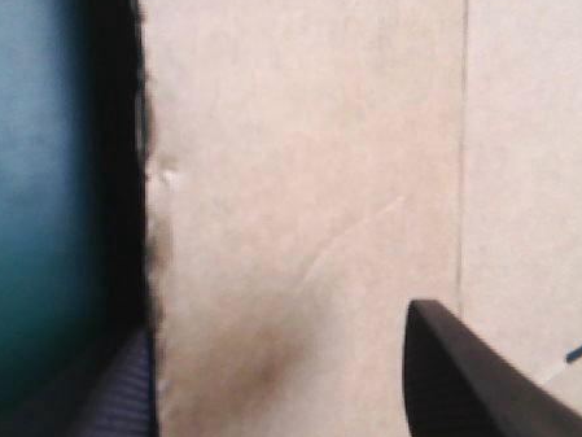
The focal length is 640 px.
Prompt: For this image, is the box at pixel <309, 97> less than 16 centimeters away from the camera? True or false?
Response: True.

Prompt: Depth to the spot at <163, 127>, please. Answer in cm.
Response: 10.6

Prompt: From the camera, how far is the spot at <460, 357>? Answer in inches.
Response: 3.8

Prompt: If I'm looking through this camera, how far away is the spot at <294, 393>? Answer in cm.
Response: 13.9

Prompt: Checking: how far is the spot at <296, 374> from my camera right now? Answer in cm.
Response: 13.8

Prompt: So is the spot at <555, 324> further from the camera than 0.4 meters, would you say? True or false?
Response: False.

